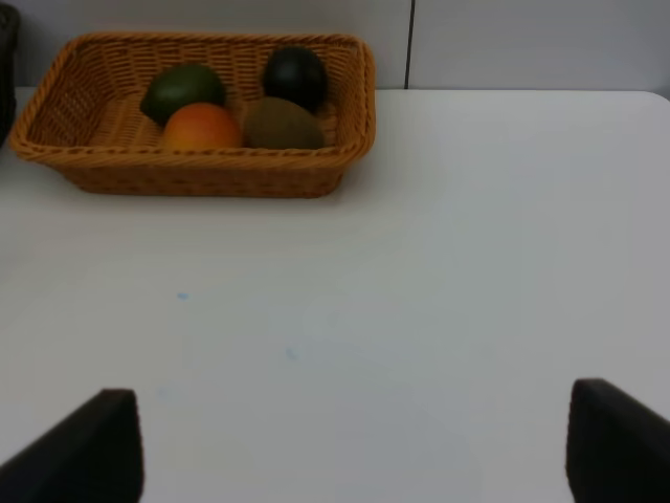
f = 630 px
Can you tell if the surface at 488,67 is more than 1000 millimetres away from the camera? no
Do you see an orange basket anywhere? yes
